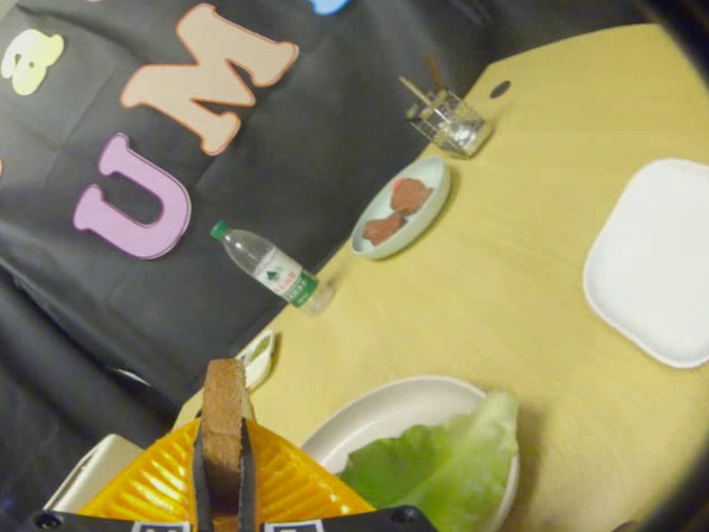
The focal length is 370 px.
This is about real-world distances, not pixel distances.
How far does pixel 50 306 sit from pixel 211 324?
1.656 ft

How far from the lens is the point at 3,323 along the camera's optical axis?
656 millimetres

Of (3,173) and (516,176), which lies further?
(3,173)

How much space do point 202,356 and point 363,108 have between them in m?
0.878

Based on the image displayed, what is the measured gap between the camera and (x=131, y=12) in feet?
1.999

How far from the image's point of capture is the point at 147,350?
0.907 metres

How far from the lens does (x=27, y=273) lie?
0.765m

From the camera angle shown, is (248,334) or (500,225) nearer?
(500,225)

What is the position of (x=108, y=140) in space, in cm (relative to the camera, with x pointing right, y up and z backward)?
(-59.6, 38.8, -73.2)

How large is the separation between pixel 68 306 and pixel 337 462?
0.980 metres

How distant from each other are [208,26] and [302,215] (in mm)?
604

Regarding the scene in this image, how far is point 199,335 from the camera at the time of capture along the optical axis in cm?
94.2

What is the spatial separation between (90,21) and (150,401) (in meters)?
1.302

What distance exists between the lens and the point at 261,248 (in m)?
0.570

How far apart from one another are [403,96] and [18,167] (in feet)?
3.591

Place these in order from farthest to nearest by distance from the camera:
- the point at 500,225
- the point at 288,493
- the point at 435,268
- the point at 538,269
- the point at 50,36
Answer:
the point at 50,36 → the point at 435,268 → the point at 500,225 → the point at 538,269 → the point at 288,493

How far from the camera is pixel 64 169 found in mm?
736

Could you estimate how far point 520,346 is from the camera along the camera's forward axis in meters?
0.253

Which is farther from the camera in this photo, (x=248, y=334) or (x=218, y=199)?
(x=248, y=334)

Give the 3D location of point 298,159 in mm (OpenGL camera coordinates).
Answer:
(-117, 283, -817)

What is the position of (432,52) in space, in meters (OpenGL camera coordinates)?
(0.238, 0.563, -0.719)

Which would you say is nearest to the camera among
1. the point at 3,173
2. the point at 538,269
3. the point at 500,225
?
the point at 538,269

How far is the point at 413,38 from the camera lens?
28.02 inches
